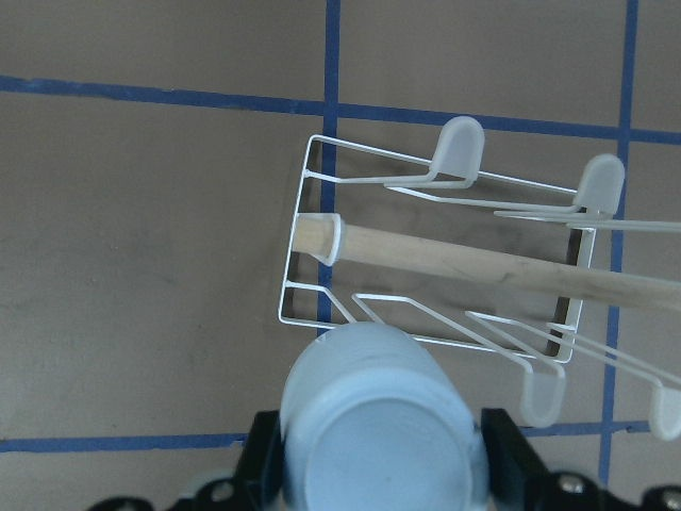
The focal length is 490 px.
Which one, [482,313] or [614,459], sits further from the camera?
[614,459]

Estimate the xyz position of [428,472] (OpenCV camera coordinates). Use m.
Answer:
(0.023, 0.059, 0.134)

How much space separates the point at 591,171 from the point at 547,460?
0.922ft

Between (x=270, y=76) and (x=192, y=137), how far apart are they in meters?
0.07

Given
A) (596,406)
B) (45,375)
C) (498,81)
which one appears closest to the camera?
(45,375)

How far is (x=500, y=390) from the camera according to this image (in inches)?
15.30

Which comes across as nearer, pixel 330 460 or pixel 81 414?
pixel 330 460

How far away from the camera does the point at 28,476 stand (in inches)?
13.11

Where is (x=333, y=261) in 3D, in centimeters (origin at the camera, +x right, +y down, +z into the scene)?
(-0.3, 0.2, 18.3)

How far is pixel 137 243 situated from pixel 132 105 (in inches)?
3.60

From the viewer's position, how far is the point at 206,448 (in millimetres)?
352

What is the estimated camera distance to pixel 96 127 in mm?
326

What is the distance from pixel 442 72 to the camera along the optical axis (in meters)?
0.36

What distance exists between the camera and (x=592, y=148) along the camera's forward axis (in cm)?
38.7

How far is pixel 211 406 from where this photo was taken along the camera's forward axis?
1.151 ft

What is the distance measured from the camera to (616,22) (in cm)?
38.3

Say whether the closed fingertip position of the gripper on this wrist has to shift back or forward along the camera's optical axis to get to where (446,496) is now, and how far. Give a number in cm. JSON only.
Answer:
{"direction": "back", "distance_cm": 2.6}

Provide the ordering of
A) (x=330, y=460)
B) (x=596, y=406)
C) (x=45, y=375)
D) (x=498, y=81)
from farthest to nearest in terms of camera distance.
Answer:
(x=596, y=406)
(x=498, y=81)
(x=45, y=375)
(x=330, y=460)

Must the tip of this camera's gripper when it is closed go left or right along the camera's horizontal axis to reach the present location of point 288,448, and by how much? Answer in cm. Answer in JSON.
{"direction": "left", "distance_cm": 2.7}

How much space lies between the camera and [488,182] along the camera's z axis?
0.37 metres

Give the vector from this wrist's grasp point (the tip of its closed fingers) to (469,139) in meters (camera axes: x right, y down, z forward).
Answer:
(0.041, -0.105, 0.044)

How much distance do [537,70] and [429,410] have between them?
1.069 ft

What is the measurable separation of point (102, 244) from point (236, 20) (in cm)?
17.6

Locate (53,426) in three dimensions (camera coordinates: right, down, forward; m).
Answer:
(-0.196, 0.116, 0.334)

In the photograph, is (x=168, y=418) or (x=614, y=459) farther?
(x=614, y=459)

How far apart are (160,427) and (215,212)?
0.15m

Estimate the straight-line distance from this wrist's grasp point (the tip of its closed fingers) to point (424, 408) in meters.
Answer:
0.03
